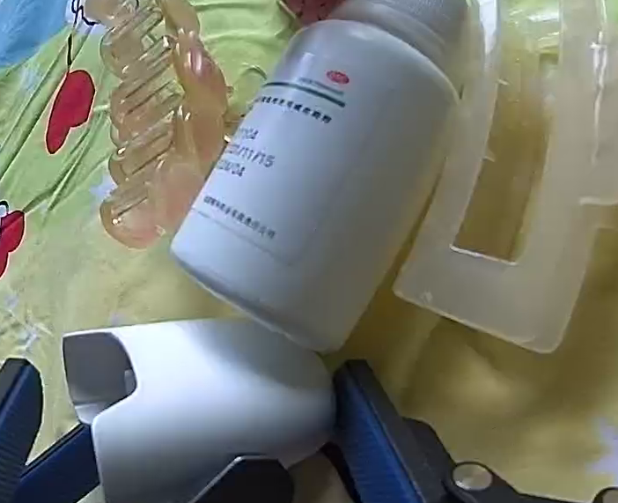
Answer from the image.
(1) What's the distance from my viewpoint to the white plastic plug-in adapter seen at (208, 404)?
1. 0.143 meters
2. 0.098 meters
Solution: 2
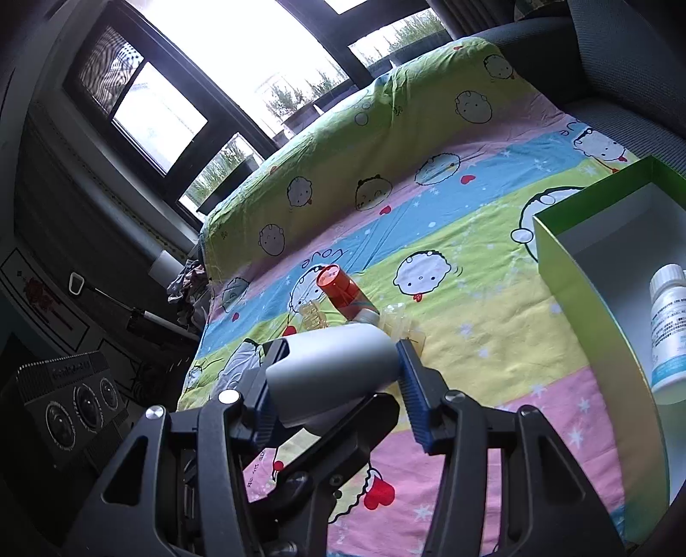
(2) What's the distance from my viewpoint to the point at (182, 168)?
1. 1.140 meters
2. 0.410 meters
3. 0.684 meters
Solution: 1
